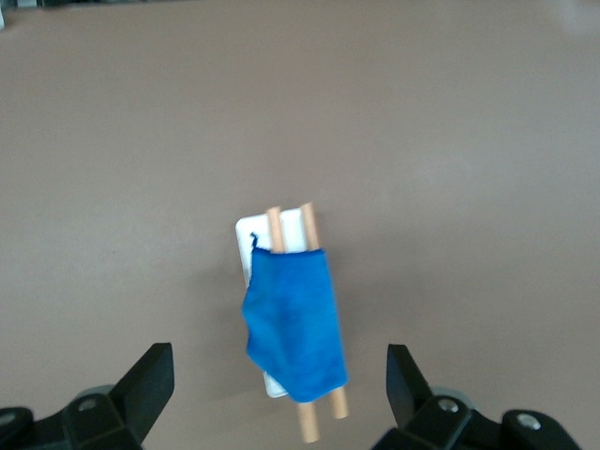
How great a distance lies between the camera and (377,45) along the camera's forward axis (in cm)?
54.5

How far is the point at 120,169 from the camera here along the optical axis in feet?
1.532

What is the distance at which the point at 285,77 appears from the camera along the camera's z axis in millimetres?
515

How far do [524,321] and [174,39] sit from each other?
66.3 cm

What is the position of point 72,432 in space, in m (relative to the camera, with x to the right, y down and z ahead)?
(-0.061, 0.054, 0.095)

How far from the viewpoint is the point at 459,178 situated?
55.9 cm

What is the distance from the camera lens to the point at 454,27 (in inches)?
22.52

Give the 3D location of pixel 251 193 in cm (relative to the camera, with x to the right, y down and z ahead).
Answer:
(-7.0, -4.8, 49.7)

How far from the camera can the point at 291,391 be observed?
377mm

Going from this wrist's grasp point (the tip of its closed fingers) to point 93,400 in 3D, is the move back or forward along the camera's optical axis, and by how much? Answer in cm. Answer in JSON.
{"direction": "back", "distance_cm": 5.7}

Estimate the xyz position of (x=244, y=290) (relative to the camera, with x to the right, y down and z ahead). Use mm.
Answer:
(-79, 82, 488)

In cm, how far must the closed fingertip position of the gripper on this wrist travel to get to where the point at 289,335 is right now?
20.9

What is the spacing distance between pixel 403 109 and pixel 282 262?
0.328 meters

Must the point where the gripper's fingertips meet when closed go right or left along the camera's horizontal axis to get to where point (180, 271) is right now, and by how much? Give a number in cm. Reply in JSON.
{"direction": "left", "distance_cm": 15.0}

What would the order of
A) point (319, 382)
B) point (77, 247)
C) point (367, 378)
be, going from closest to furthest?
point (319, 382), point (77, 247), point (367, 378)

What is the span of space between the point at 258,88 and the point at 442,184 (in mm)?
308

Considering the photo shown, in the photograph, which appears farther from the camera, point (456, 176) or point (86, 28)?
point (456, 176)

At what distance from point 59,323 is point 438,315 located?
510 mm

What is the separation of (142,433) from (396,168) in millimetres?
486

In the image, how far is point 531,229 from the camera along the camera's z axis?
0.578 meters

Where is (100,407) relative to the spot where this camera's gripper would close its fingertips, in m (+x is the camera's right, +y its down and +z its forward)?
(-0.049, -0.010, -0.059)

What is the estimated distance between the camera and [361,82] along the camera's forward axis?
53.7 cm

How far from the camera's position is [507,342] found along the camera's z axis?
0.559 meters

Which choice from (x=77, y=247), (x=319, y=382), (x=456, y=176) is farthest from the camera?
(x=456, y=176)

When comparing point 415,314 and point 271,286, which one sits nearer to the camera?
point 271,286

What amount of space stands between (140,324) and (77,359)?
0.272 ft
